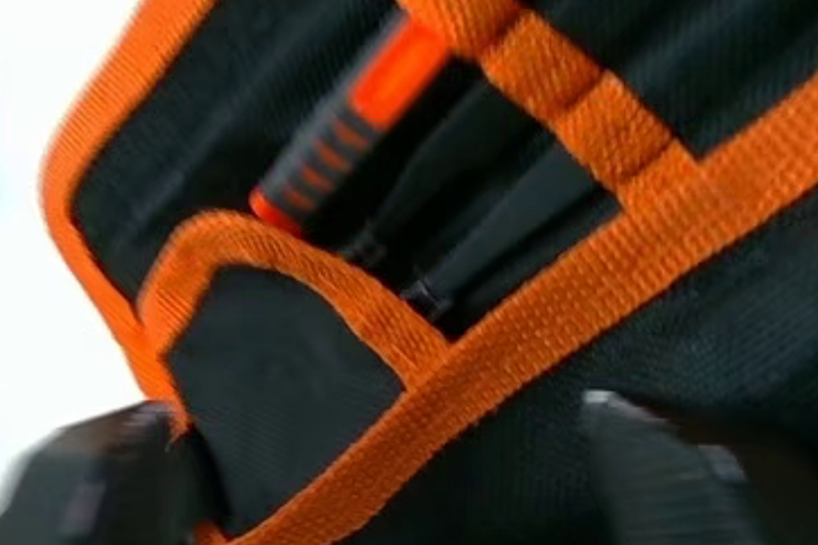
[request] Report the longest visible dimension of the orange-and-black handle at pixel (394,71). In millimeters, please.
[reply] 36 millimeters
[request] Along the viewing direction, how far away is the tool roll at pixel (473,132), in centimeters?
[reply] 11.2 centimeters
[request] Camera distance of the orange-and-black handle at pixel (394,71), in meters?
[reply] 0.114 meters
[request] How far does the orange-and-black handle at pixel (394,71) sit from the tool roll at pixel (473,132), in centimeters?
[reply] 1.3 centimeters
